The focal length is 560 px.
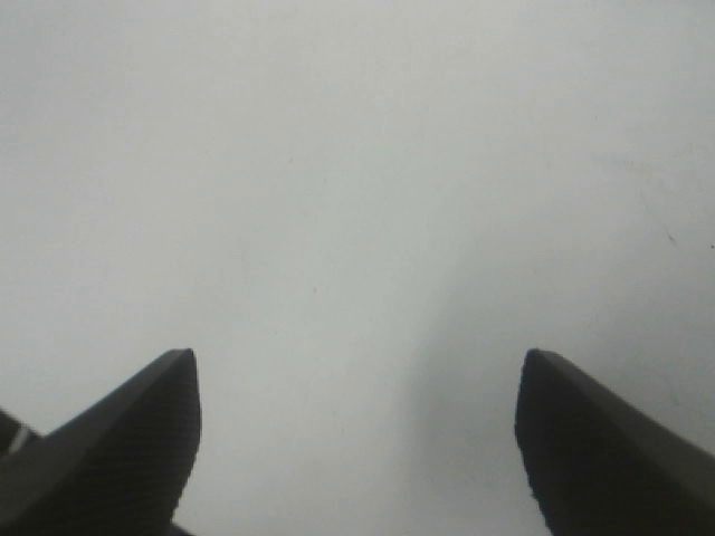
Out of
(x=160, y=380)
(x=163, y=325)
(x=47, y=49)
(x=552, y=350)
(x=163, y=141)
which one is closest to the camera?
(x=160, y=380)

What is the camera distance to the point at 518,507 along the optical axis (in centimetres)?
22.1

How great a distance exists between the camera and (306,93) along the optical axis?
27.9 centimetres

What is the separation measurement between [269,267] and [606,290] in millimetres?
147

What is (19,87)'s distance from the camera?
0.322 metres

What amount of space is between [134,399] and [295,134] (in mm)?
200

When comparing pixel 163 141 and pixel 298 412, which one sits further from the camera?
pixel 163 141

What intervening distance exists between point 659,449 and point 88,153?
300 mm

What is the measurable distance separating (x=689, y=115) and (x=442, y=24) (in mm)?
116

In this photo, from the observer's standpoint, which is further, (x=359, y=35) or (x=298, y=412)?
(x=359, y=35)

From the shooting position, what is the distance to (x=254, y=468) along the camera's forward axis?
24.7 centimetres

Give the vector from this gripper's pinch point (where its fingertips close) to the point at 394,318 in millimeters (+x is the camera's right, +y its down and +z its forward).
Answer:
(16, 1, 125)

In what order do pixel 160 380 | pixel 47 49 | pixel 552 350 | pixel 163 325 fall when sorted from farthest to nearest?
1. pixel 47 49
2. pixel 163 325
3. pixel 552 350
4. pixel 160 380

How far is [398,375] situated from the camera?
0.789 ft

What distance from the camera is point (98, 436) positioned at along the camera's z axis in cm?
8.2

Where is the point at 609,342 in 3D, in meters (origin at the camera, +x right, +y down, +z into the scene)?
(0.101, 0.038, 0.225)

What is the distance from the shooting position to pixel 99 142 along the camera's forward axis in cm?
30.1

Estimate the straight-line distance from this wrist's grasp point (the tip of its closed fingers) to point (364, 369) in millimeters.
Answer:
126

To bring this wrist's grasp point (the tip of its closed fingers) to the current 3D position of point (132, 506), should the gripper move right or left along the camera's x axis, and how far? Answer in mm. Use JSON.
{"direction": "left", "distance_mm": 36}

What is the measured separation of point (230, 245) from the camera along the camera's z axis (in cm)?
27.1

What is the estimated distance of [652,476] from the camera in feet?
0.240

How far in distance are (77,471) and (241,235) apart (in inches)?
7.96

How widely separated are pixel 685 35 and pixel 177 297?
258mm

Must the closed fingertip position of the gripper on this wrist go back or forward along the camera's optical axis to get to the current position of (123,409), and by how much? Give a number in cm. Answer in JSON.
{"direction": "back", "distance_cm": 3.1}

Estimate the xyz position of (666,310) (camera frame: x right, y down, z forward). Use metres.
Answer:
(0.122, 0.026, 0.223)

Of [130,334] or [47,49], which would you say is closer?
[130,334]

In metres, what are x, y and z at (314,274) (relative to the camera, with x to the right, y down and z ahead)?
(-0.020, 0.013, 0.258)
